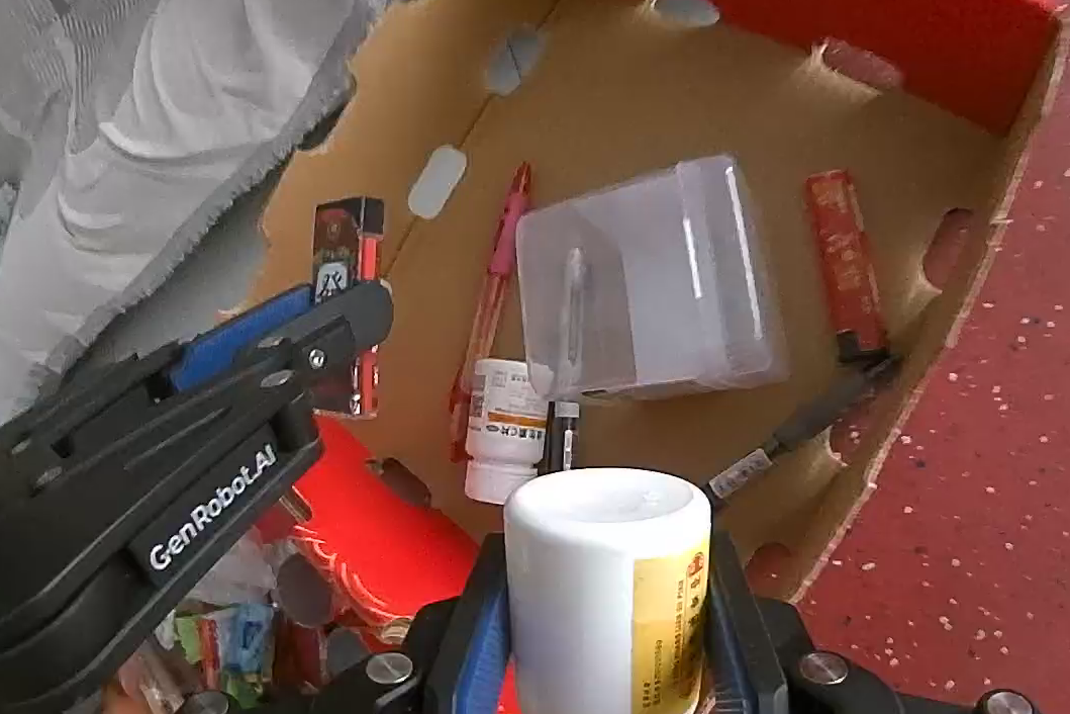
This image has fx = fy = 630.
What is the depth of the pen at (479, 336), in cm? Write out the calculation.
Physical span ~ 14.1 cm
Endpoints: (451, 453), (523, 163)
Apparent span = sqrt((523 - 451)**2 + (453 - 163)**2) = 299 px
Distance = focal length * physical span / apparent span = 630 * 14.1 / 299 = 29.7 cm
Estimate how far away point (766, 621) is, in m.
0.091
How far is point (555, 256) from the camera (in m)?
0.198
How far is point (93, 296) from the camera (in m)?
1.025
